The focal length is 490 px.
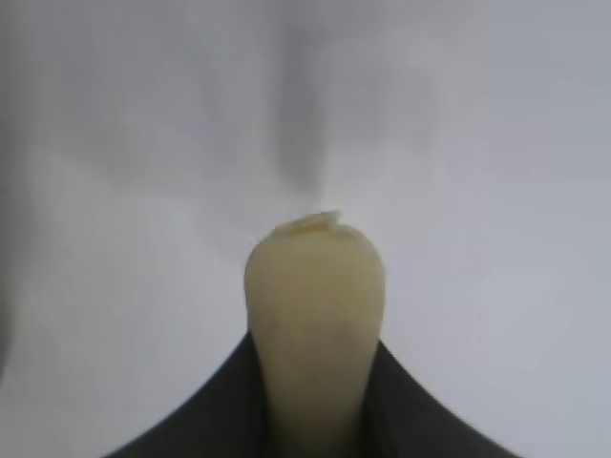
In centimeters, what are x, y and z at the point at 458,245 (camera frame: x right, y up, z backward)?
(5.4, -1.0, -17.7)

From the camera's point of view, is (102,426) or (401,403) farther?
(102,426)

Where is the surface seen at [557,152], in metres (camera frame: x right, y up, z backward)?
(0.083, 0.022, -0.165)

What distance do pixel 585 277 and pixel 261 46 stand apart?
0.459ft

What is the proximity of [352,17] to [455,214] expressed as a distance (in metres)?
0.075

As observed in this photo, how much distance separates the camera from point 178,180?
17.6 cm

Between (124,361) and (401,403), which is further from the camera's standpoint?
(124,361)

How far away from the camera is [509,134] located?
0.164 metres

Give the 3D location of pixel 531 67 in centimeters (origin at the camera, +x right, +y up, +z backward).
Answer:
(7.0, 4.8, -15.6)

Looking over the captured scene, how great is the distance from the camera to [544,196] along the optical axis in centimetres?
17.0

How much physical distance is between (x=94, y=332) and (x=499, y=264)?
0.159 m

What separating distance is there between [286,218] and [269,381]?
3.72 inches

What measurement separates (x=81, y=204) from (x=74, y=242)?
0.052ft

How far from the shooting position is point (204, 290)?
0.621 ft

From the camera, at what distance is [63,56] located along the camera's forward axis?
165 millimetres

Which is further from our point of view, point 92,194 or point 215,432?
point 92,194

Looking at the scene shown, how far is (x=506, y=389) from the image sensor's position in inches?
7.63

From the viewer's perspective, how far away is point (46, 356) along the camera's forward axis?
203mm

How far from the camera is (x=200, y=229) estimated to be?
0.595 ft

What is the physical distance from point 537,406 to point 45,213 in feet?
0.666

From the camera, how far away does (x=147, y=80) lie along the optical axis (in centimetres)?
16.6
